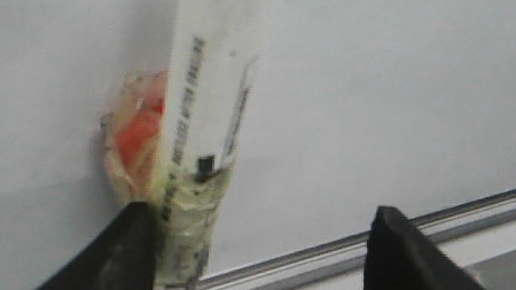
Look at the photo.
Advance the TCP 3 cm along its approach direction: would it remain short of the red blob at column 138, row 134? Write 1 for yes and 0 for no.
0

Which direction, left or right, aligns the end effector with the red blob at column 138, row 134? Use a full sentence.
For alignment with the red blob at column 138, row 134, the direction of travel is left.

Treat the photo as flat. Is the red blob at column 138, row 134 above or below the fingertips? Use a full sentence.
In the photo, the red blob at column 138, row 134 is above the fingertips.

